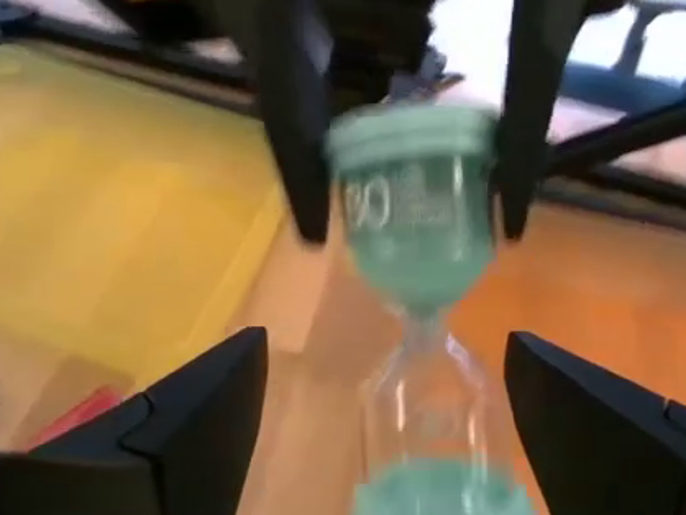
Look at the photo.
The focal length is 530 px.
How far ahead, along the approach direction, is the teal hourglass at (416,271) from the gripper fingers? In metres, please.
0.015 m
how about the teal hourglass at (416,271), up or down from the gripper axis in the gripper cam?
Up
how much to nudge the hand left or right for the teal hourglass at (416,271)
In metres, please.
0.008 m right
